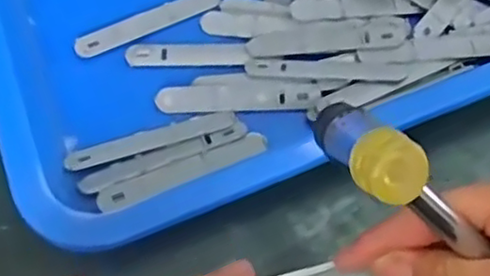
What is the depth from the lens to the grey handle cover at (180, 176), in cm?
35.2
